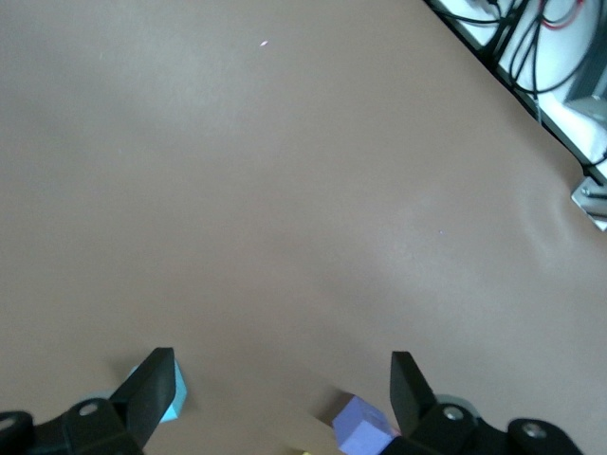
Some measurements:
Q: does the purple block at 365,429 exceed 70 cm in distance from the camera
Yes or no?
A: No
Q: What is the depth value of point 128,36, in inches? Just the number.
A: 18.2
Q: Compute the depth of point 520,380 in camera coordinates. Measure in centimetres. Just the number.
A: 60.3
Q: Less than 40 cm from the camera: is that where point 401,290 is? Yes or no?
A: No
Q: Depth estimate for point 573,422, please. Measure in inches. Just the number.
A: 24.6
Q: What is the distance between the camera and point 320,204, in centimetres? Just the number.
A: 52.2
